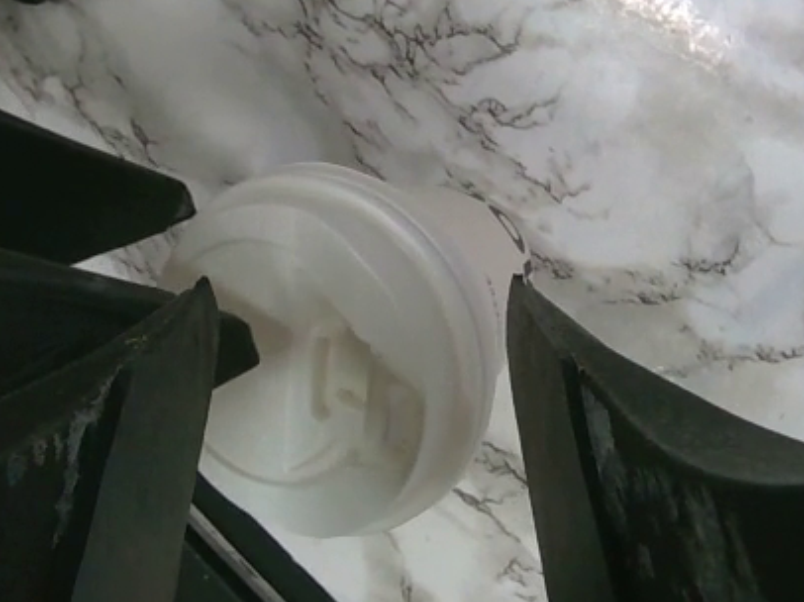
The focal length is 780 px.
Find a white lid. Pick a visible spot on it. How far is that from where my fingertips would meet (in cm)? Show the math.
Where the fingertips would meet: at (359, 307), depth ≈ 14.9 cm
White lid: at (357, 422), depth ≈ 17.0 cm
Forward = object depth - fingertip depth = 17.0 - 14.9 = 2.1 cm
Right of the fingertips ≈ -0.1 cm
Down from the fingertips ≈ 2.8 cm
Total distance = √(forward² + right² + down²) = √(2.1² + (-0.1)² + 2.8²) = 3.5 cm
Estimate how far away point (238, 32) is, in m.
0.316
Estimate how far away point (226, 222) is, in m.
0.181
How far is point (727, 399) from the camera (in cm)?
25.8
